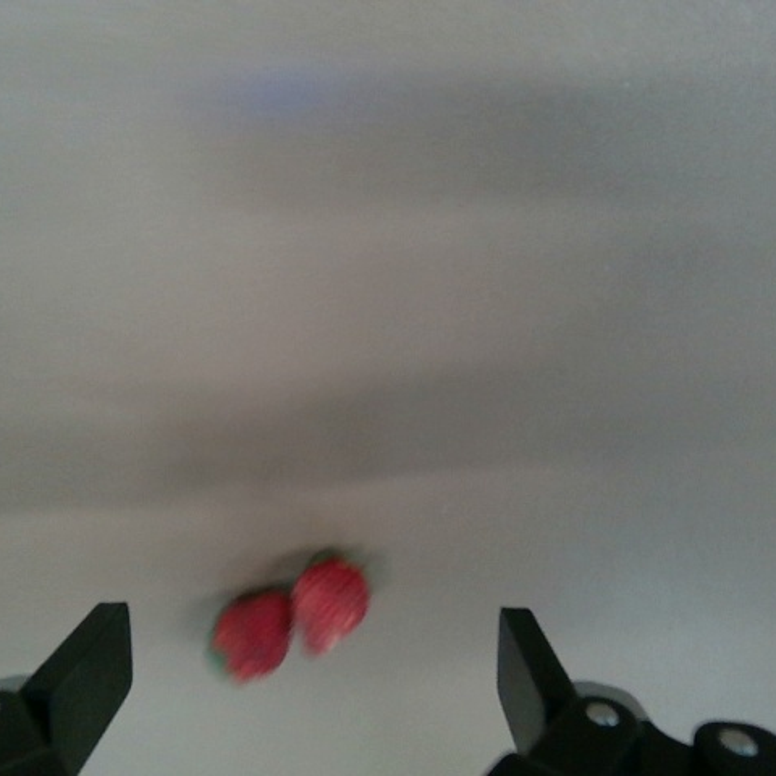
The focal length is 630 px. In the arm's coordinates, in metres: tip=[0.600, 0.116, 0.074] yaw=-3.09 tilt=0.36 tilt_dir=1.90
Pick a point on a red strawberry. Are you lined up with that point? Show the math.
Red strawberry: at (330, 590)
Spot straight below the gripper: (308, 461)
Error right in the picture ≈ 0.006 m
Error up in the picture ≈ -0.046 m
Picture right, in the arm's axes = (cos(yaw), sin(yaw)) = (cos(-3.09), sin(-3.09)) = (-0.999, -0.052)
Picture up, in the arm's axes = (-sin(yaw), cos(yaw)) = (0.052, -0.999)
Move = error right · picture right + error up · picture up = 0.006 · (-0.999, -0.052) + (-0.046) · (0.052, -0.999) = (-0.008, 0.046) m
Goal = tip + move = (0.600, 0.116) + (-0.008, 0.046) = (0.592, 0.162) m
Length of the move = √((-0.008)² + 0.046²) = 0.047 m
Lined up (within 0.02 m)? 0.047 ≥ 0.02, so no
